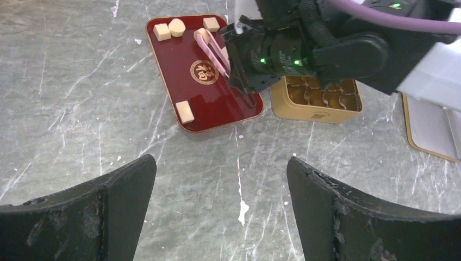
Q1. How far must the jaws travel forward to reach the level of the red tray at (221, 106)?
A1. The red tray at (221, 106): 9.2 inches.

